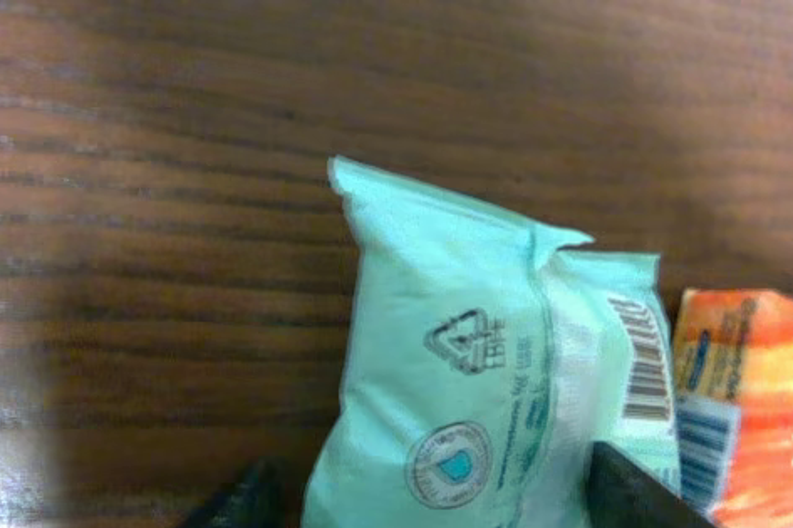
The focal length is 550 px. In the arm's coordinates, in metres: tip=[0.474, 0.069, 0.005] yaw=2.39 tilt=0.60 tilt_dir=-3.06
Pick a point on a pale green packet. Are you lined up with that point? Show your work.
Pale green packet: at (446, 476)
Where the gripper would land if lowered vertically: (413, 499)
Error right in the image ≈ -0.002 m
Error up in the image ≈ 0.009 m
Image right, in the arm's axes = (cos(yaw), sin(yaw)) = (cos(2.39), sin(2.39)) = (-0.731, 0.683)
Image up, in the arm's axes = (-sin(yaw), cos(yaw)) = (-0.683, -0.731)
Move = error right · image right + error up · image up = -0.002 · (-0.731, 0.683) + 0.009 · (-0.683, -0.731) = (-0.005, -0.008) m
New position = tip + move = (0.474, 0.069) + (-0.005, -0.008) = (0.469, 0.061) m
Distance to move = √((-0.005)² + (-0.008)²) = 0.009 m
Lined up (within 0.02 m)? 0.009 < 0.02, so yes
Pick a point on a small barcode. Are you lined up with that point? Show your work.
Small barcode: at (647, 404)
Where the gripper would land if lowered vertically: (413, 499)
Error right in the image ≈ 0.040 m
Error up in the image ≈ 0.016 m
Image right, in the arm's axes = (cos(yaw), sin(yaw)) = (cos(2.39), sin(2.39)) = (-0.731, 0.683)
Image up, in the arm's axes = (-sin(yaw), cos(yaw)) = (-0.683, -0.731)
Move = error right · image right + error up · image up = 0.040 · (-0.731, 0.683) + 0.016 · (-0.683, -0.731) = (-0.040, 0.016) m
New position = tip + move = (0.474, 0.069) + (-0.040, 0.016) = (0.434, 0.085) m
Distance to move = √((-0.040)² + 0.016²) = 0.043 m
Lined up (within 0.02 m)? 0.043 ≥ 0.02, so no
